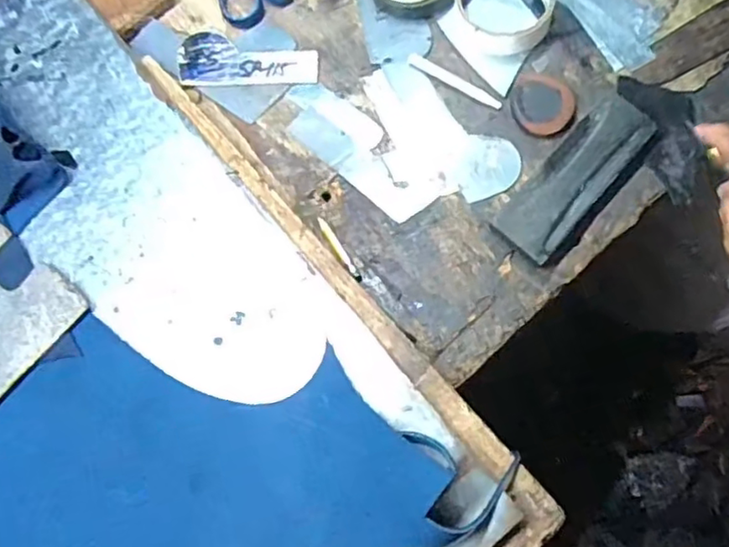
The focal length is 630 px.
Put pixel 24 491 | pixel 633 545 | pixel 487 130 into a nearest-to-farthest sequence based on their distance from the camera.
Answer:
pixel 24 491, pixel 487 130, pixel 633 545

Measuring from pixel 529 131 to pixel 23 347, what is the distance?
42.6cm

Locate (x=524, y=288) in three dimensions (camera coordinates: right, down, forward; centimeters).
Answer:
(12.4, 1.1, 48.3)

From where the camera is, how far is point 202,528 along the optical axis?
0.443 m

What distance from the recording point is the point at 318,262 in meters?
0.477

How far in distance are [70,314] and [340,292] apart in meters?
0.207

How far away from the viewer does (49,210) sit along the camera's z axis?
528mm

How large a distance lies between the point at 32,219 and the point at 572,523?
1.095m

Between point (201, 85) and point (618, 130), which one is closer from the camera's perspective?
point (618, 130)

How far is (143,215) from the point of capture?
0.521 metres

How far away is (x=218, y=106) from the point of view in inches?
21.98

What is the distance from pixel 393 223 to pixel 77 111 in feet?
0.944

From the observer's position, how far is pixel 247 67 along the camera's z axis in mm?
566

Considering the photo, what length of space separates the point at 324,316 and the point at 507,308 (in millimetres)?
139

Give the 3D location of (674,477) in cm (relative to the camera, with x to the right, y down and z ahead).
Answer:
(60.3, 39.7, 120.0)

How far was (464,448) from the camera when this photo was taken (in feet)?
1.368

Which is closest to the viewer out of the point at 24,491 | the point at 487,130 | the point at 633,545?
the point at 24,491

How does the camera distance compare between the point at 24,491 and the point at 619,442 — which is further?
the point at 619,442

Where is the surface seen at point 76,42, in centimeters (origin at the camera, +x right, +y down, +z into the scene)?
(-25.2, -20.3, 57.4)

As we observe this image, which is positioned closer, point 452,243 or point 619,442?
point 452,243

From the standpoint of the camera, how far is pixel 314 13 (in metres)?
0.580

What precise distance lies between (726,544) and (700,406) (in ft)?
0.856

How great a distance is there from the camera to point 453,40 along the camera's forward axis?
0.549 metres
